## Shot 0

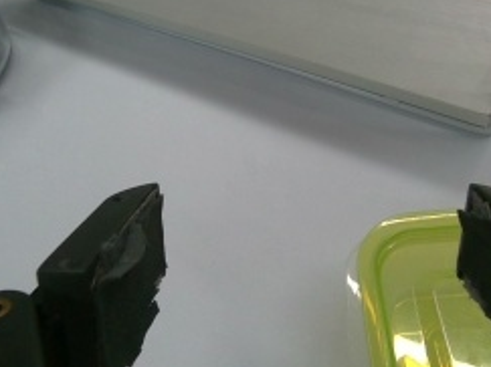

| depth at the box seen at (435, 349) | 17.9 cm |
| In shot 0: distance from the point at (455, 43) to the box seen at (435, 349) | 18.9 cm |
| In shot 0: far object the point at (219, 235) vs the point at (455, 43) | The point at (455, 43) |
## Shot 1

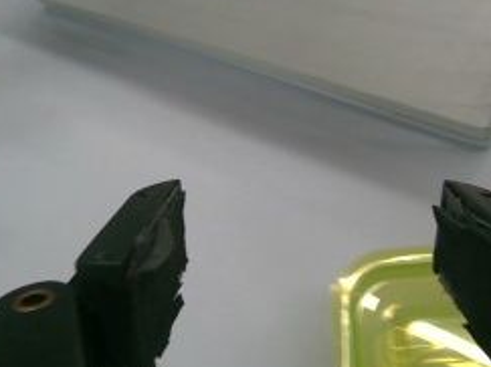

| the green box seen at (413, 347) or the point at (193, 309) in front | The green box seen at (413, 347) |
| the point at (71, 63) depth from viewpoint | 36.0 cm |
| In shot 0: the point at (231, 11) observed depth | 32.3 cm |
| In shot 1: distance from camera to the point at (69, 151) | 30.9 cm |
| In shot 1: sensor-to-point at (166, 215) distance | 8.8 cm |
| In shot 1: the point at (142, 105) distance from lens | 31.5 cm |
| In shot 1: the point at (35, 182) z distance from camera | 30.2 cm |
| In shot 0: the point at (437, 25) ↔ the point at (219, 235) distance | 19.7 cm |
